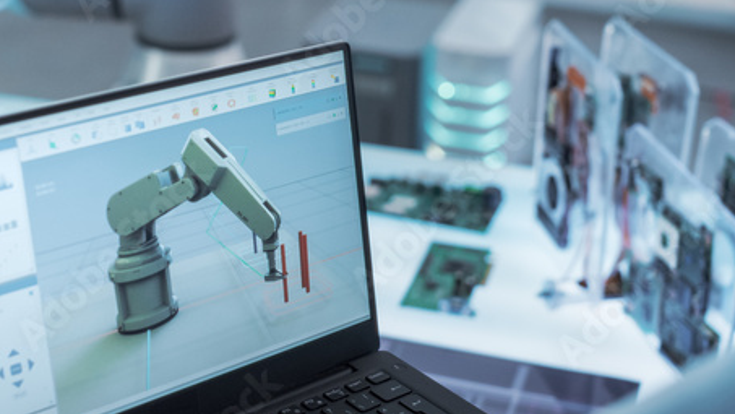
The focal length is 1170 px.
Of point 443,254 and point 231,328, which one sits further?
point 443,254

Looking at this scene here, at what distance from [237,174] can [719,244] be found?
491mm

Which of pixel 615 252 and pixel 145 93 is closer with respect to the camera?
pixel 145 93

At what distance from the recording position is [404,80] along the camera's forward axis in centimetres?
264

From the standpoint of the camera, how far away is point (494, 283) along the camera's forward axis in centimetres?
146

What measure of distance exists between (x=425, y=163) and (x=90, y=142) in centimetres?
85

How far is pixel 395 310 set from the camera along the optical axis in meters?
1.38

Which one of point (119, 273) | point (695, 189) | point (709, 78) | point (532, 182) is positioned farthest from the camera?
point (709, 78)

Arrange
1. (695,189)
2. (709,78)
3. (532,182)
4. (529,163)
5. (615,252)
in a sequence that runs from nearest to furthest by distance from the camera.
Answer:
1. (695,189)
2. (615,252)
3. (532,182)
4. (529,163)
5. (709,78)

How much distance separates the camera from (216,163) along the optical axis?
101 cm

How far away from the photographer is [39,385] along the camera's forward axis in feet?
3.06

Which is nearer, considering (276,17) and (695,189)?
(695,189)

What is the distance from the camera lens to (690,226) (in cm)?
124

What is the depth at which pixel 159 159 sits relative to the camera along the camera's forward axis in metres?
1.00

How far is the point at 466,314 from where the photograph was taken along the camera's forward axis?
1386mm

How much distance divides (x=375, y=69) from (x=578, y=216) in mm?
1222

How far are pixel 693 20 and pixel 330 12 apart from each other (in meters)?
1.47

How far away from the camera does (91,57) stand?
4143 millimetres

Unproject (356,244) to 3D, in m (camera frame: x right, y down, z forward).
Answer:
(-0.01, 0.04, 1.12)

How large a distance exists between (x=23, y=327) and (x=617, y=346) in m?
0.70

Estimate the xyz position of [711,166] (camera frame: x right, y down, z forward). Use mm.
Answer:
(377, -46, 1331)

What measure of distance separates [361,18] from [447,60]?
2.04ft

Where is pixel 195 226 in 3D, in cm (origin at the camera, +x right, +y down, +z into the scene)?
(-15, 2, 102)
